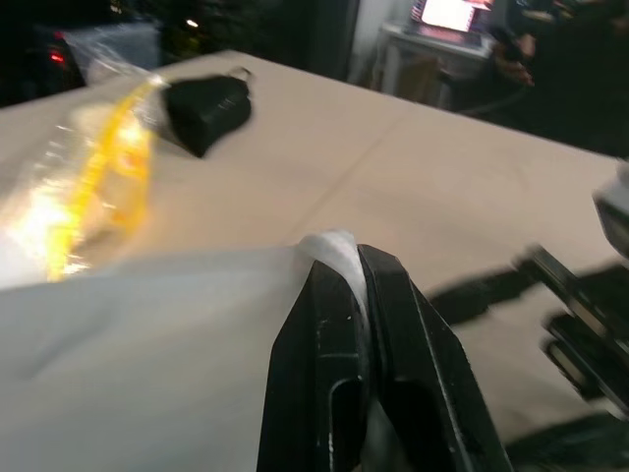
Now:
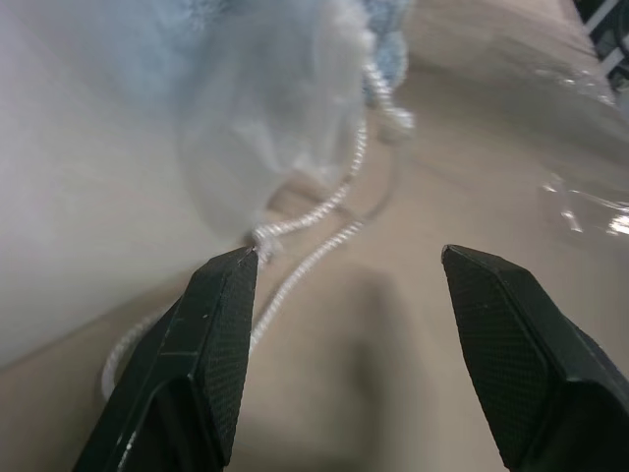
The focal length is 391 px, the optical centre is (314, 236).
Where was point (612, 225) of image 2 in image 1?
out of view
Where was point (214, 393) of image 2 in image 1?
on the gripper
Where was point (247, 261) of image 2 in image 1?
on the gripper
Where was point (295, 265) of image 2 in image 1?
out of view
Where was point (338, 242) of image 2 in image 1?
out of view
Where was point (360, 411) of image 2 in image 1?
out of view
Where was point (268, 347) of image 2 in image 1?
out of view
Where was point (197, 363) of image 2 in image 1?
on the gripper
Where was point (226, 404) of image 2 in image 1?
on the gripper
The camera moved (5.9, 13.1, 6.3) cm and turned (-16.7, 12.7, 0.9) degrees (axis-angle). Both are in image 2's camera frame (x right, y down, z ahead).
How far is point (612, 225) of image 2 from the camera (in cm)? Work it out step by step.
Match in image 1: out of view, so can't triangulate
Depth ≈ 15.9 cm
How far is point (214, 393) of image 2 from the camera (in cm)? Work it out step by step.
Match in image 1: it moves with the camera, so can't triangulate
Depth ≈ 6.5 cm
